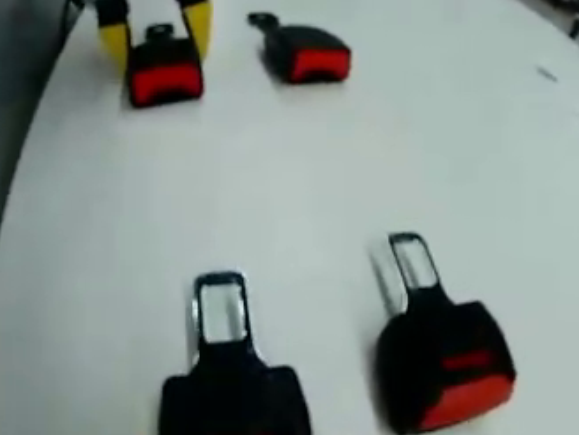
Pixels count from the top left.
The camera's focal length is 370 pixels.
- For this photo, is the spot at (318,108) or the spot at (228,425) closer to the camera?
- The spot at (228,425)
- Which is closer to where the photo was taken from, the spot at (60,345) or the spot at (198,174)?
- The spot at (60,345)
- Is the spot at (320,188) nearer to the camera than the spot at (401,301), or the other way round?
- The spot at (401,301)
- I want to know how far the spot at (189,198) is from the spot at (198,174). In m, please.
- 0.019m
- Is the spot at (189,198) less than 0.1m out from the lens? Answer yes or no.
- No
